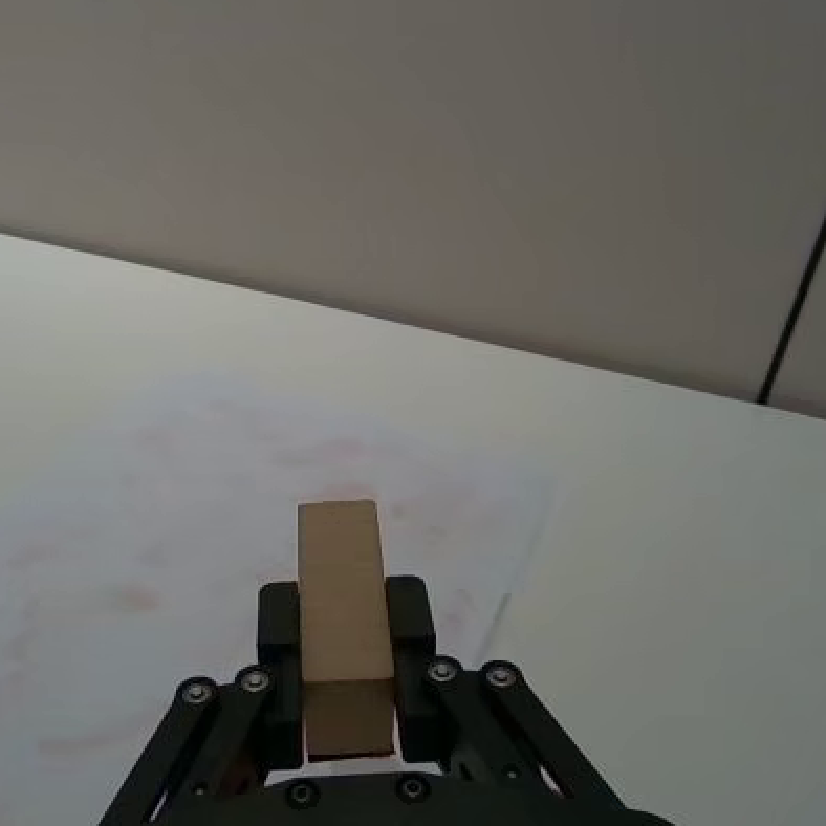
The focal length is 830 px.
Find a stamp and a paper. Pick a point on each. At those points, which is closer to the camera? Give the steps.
Stamp: at (344, 613), depth ~ 16.7 cm
Paper: at (72, 579), depth ~ 31.0 cm
Depths: 16.7 < 31.0
Closer to the camera: stamp
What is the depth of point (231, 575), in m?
0.31
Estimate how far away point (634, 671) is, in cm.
28.0
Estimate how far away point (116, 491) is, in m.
0.35
